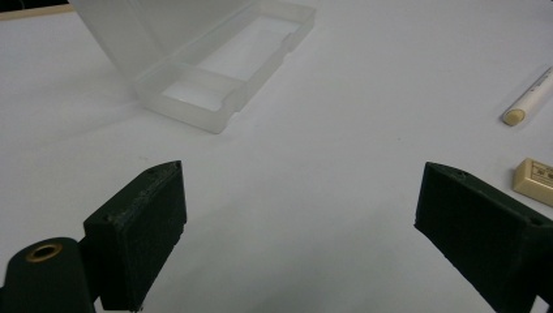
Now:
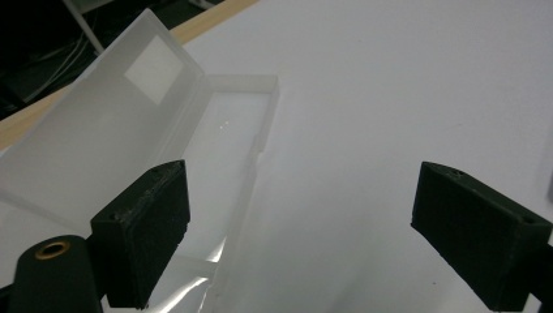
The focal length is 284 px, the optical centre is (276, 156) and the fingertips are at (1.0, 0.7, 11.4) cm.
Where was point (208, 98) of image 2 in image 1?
[253, 18]
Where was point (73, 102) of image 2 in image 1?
out of view
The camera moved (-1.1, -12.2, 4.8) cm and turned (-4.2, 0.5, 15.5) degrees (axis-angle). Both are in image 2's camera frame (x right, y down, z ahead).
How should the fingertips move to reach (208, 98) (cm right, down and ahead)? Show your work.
Match in image 1: (253, 18)
Lens distortion: small
With the camera's turn undone = (253, 18) rotated by (4.2, -0.5, -15.5) degrees = (209, 3)
Disparity in y = 3 - 98 = -95 px
Pixels from centre = 3 - 156 = -153 px
Depth = (focal length * move down - pixels from centre * move ahead) / disparity = (284 * (-12.2) - (-153) * 4.8) / (-95) = (-3464.8 - (-734.4)) / (-95) = -2730.4 / (-95) = 28.7 cm
Right of the camera = (x - centre x) * depth / focal length = (208 - 276) * 28.7 / 284 = -6.9 cm
Down from the camera = (y - centre y) * depth / focal length = (98 - 156) * 28.7 / 284 = -5.9 cm
Offset = (right, down, depth) - fingertips = (-6.9, -5.9, 28.7) - (1.0, 0.7, 11.4) = (-7.9, -6.6, 17.3) cm
Would the fingertips close on that exact spot? no
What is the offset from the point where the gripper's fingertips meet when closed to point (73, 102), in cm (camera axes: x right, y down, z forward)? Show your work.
Match in image 1: out of view, so can't triangulate
Estimated depth ~ 17.2 cm
Right of the camera = (x - centre x) * depth / focal length = (73 - 276) * 17.2 / 284 = -12.3 cm
Down from the camera = (y - centre y) * depth / focal length = (102 - 156) * 17.2 / 284 = -3.3 cm
Offset = (right, down, depth) - fingertips = (-12.3, -3.3, 17.2) - (1.0, 0.7, 11.4) = (-13.3, -4.0, 5.8) cm
Would the fingertips close on that exact spot? no
